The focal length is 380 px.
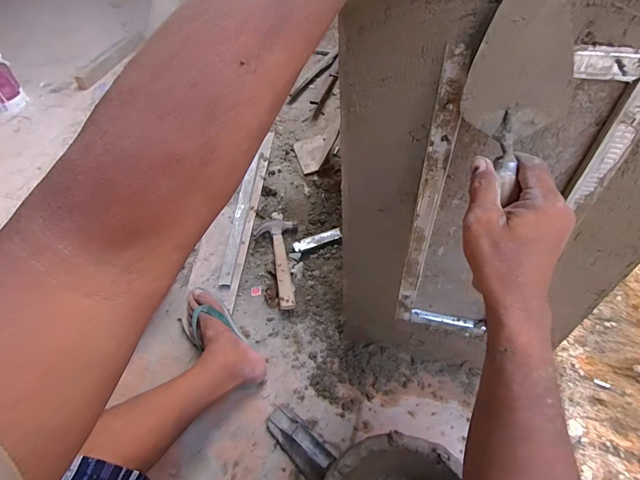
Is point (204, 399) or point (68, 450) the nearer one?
point (68, 450)

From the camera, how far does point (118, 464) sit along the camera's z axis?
0.579 m

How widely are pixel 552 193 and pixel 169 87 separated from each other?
28.8 centimetres

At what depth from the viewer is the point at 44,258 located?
0.584 ft

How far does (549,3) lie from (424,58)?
111mm

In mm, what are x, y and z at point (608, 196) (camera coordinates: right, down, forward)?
(336, -50, 447)

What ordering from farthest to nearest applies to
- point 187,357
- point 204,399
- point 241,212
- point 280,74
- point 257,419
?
1. point 241,212
2. point 187,357
3. point 257,419
4. point 204,399
5. point 280,74

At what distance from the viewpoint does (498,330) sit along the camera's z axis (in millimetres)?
314

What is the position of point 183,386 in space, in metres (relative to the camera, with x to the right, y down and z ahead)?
(-0.254, 0.272, 0.698)

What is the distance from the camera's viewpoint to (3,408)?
0.162 m

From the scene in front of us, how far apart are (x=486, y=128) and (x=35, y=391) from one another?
0.400 meters

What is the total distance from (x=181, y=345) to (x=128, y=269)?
775mm

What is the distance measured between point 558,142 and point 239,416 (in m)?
0.745

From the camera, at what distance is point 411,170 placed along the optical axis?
0.489 metres

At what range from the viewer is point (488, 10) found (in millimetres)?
340

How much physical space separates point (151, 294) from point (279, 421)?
0.652 m

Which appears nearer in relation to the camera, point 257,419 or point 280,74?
point 280,74

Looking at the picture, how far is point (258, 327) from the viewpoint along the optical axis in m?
0.920

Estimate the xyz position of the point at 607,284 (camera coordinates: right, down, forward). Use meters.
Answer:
(0.421, 0.065, 0.563)

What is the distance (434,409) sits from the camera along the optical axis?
785mm

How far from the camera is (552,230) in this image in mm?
301

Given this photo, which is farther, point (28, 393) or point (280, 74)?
point (280, 74)

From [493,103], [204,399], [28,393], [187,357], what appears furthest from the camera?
[187,357]
